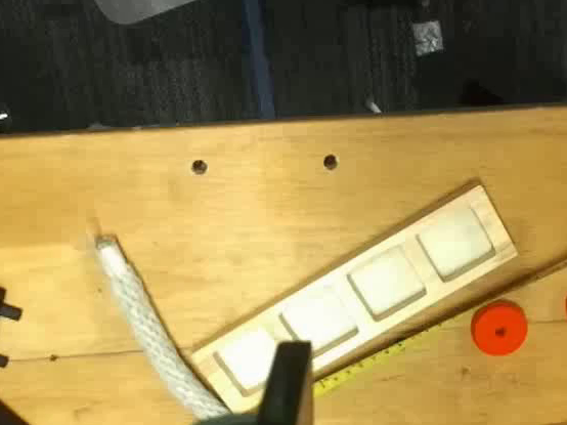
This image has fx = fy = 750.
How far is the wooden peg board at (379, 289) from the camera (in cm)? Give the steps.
Real size ≈ 21.6 cm
Opposite edges: (212, 387), (500, 219)
Size in the image = √((500 − 212)² + (387 − 219)²) = 333 px
Distance = focal length × real size ÷ size in the image = 750 × 21.6 ÷ 333 = 48.6 cm
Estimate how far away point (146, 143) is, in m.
0.449
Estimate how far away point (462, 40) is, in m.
1.312
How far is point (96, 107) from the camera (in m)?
1.303
